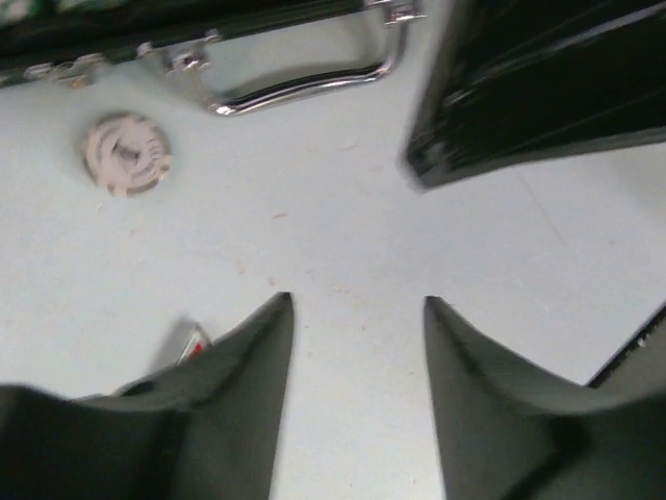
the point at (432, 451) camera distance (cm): 30.0
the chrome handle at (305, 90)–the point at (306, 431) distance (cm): 20.2
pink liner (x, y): not in the image
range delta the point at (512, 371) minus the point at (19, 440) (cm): 4.6
